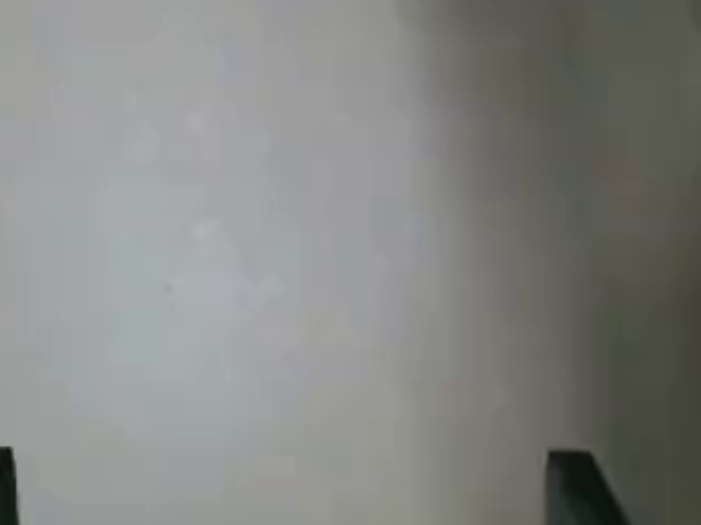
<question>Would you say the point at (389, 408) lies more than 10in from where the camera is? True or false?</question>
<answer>True.</answer>
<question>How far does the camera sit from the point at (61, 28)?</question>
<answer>Approximately 22.7in.</answer>
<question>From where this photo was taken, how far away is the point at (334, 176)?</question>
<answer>Approximately 24.0in.</answer>
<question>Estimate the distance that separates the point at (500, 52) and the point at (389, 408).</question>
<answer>Approximately 10.4in.</answer>
